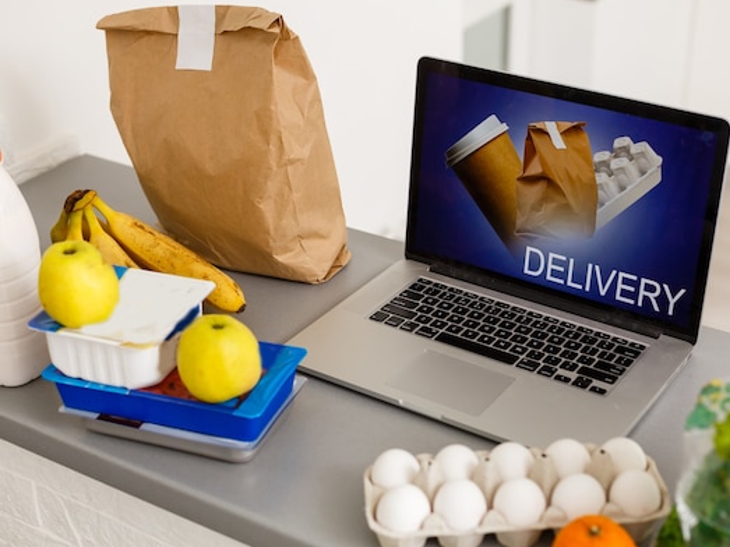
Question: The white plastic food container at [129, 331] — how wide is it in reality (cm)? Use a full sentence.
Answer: The true width of the white plastic food container at [129, 331] is 10.8 cm.

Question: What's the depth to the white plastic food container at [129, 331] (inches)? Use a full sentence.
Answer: The depth of the white plastic food container at [129, 331] is 59.4 in.

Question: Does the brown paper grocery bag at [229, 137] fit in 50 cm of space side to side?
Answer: yes

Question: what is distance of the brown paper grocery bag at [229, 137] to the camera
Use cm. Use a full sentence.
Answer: Along the camera's viewing axis, the brown paper grocery bag at [229, 137] is 169.0 cm out.

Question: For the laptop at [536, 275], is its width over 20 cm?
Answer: yes

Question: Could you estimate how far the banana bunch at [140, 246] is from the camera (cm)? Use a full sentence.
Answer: The banana bunch at [140, 246] lies at roughly 170.2 cm from the camera.

